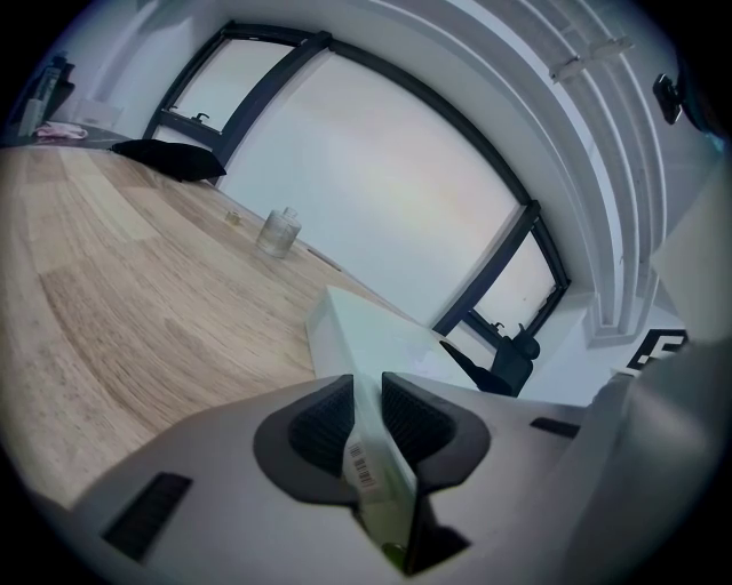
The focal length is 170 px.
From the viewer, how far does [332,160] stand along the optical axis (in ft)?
2.381

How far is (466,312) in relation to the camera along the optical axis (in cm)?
97.1

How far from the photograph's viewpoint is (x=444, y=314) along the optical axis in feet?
3.349

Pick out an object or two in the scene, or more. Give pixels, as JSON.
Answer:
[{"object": "small clear glass", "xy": [277, 233]}]

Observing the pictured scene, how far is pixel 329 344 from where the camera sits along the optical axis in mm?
152

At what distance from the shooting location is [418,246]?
894 millimetres

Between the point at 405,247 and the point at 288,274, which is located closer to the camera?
the point at 288,274

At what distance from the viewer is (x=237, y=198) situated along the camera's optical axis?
75.2 cm

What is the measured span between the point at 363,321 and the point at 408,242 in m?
0.806

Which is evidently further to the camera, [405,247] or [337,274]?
[405,247]

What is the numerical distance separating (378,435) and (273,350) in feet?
0.367

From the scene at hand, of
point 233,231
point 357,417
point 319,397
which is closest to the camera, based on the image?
point 319,397

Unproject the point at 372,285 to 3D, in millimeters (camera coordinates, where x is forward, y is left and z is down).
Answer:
(957, -37, -38)

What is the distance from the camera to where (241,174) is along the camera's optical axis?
70.8cm

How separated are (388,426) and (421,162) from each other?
103.0 cm

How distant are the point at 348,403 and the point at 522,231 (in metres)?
1.282

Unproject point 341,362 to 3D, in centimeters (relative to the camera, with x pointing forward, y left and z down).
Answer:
(13.5, 2.0, 5.9)

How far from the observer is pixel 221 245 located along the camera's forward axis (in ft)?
0.698
